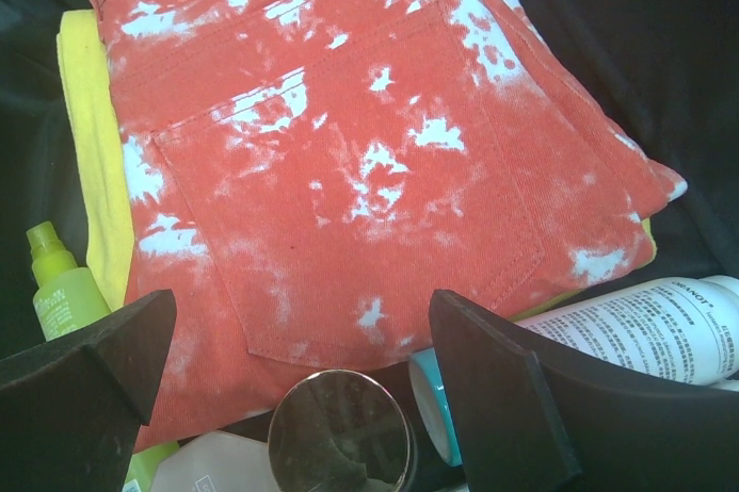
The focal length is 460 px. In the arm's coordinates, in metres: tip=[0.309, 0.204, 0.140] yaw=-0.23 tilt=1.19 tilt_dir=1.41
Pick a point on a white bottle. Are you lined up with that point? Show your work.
White bottle: at (672, 327)
Going straight down, the gripper lands at: (319, 320)
Offset right in the image ≈ 0.133 m
Offset up in the image ≈ -0.007 m
Image right, in the arm's axes = (cos(yaw), sin(yaw)) = (cos(-0.23), sin(-0.23)) = (0.974, -0.228)
Image up, in the arm's axes = (-sin(yaw), cos(yaw)) = (0.228, 0.974)
Move = offset right × image right + offset up × image up = 0.133 × (0.974, -0.228) + (-0.007) × (0.228, 0.974) = (0.128, -0.037) m
Target = tip + move = (0.309, 0.204) + (0.128, -0.037) = (0.437, 0.167) m
Length of the move = √(0.128² + (-0.037)²) = 0.133 m
Lined up (within 0.02 m)? 0.133 ≥ 0.02, so no
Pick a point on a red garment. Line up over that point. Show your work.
Red garment: at (376, 159)
Going straight down, the gripper lands at: (319, 320)
Offset right in the image ≈ 0.028 m
Offset up in the image ≈ 0.074 m
Image right, in the arm's axes = (cos(yaw), sin(yaw)) = (cos(-0.23), sin(-0.23)) = (0.974, -0.228)
Image up, in the arm's axes = (-sin(yaw), cos(yaw)) = (0.228, 0.974)
Move = offset right × image right + offset up × image up = 0.028 × (0.974, -0.228) + 0.074 × (0.228, 0.974) = (0.044, 0.066) m
Target = tip + move = (0.309, 0.204) + (0.044, 0.066) = (0.353, 0.270) m
Length of the move = √(0.044² + 0.066²) = 0.079 m
Lined up to begin with (within 0.02 m)? 0.079 ≥ 0.02, so no
